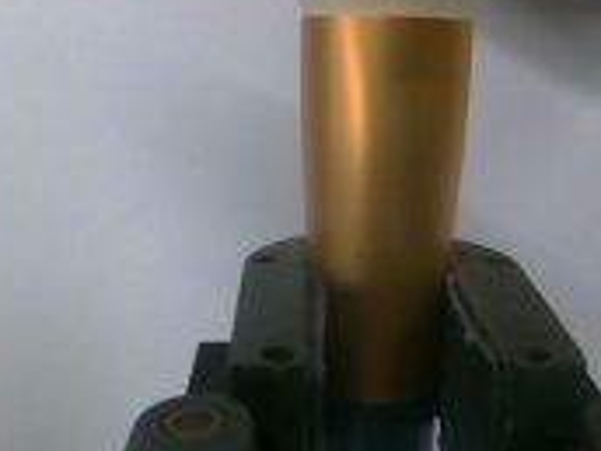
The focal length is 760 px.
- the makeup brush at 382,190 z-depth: 0.08 m
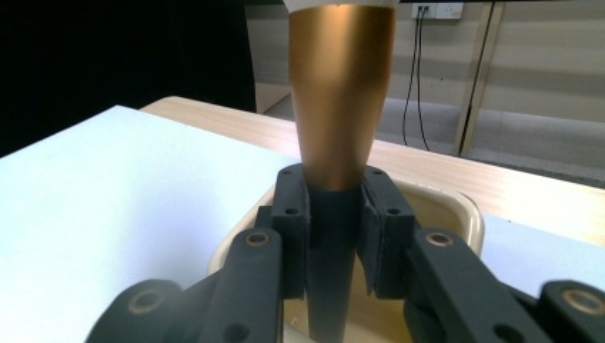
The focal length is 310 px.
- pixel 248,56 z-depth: 1.30 m
